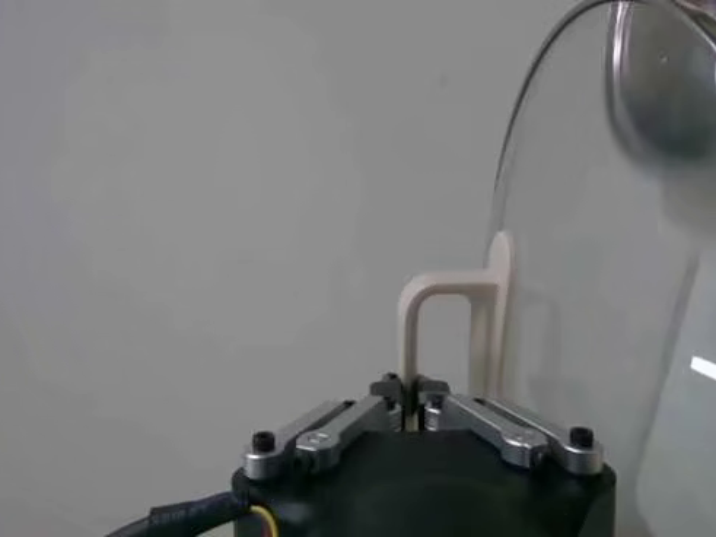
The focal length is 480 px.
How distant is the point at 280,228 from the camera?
581mm

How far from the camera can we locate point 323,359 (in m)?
0.61

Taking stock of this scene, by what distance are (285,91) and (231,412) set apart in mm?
410

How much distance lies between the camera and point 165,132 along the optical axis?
0.58m

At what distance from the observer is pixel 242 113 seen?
0.56 metres

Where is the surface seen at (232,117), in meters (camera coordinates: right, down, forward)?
(-0.145, -0.174, 0.563)

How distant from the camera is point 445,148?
53.9 centimetres

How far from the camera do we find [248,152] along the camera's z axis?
0.57 meters

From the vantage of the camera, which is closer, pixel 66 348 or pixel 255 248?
pixel 255 248

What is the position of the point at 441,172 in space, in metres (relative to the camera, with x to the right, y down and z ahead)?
(0.096, -0.109, 0.546)

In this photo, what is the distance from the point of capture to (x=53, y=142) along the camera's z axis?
596 mm

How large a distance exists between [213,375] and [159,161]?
0.905 feet

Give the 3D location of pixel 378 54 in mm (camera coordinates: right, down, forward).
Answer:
(23, -235, 527)

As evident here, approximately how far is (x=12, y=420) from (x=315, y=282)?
478 mm

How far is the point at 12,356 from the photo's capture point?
66.0 cm

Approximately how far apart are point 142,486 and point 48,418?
0.520ft

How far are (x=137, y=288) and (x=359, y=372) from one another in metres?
0.30

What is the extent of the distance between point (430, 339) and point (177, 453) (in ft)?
1.25

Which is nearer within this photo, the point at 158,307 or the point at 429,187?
the point at 429,187

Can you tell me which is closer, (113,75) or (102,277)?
(113,75)

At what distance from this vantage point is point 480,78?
20.45 inches
